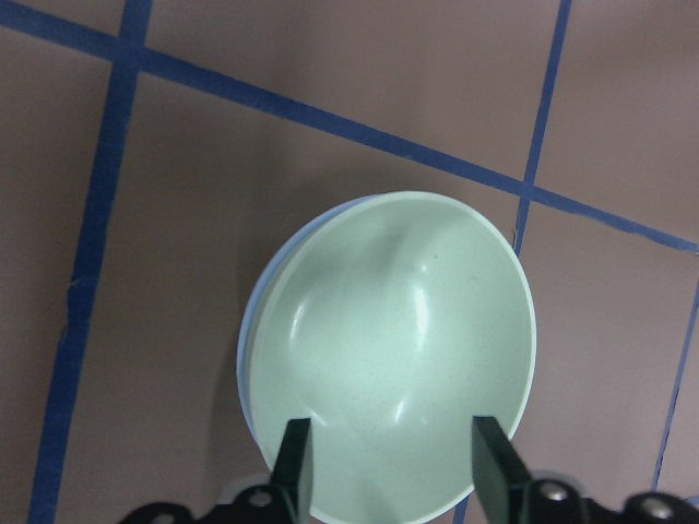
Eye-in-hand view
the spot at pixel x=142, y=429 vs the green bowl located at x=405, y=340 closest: the spot at pixel x=142, y=429
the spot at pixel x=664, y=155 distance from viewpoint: 15.7 inches
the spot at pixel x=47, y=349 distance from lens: 8.0 inches
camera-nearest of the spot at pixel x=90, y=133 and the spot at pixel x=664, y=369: the spot at pixel x=90, y=133
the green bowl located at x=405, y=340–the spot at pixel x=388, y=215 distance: 3.2 inches
